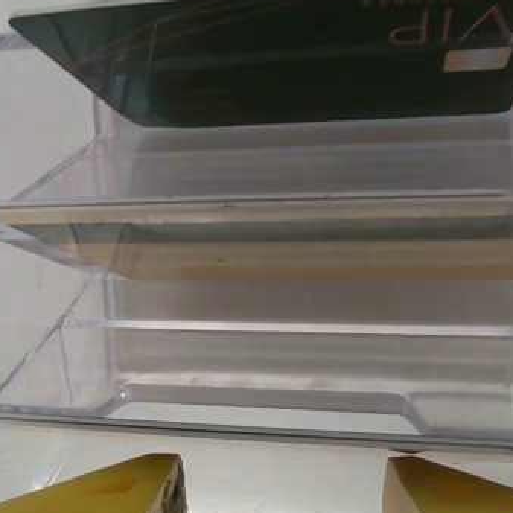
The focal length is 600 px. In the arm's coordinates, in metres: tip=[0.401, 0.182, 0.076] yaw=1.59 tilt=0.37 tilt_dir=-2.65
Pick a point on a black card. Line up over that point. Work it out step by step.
Black card: at (425, 46)
Going straight down, the gripper lands at: (324, 370)
Error right in the image ≈ 0.020 m
Error up in the image ≈ 0.070 m
Image right, in the arm's axes = (cos(yaw), sin(yaw)) = (cos(1.59), sin(1.59)) = (-0.019, 1.000)
Image up, in the arm's axes = (-sin(yaw), cos(yaw)) = (-1.000, -0.019)
Move = error right · image right + error up · image up = 0.020 · (-0.019, 1.000) + 0.070 · (-1.000, -0.019) = (-0.070, 0.019) m
Target = tip + move = (0.401, 0.182) + (-0.070, 0.019) = (0.331, 0.201) m
Length of the move = √((-0.070)² + 0.019²) = 0.073 m
Lined up before moving (within 0.02 m)? 0.073 ≥ 0.02, so no
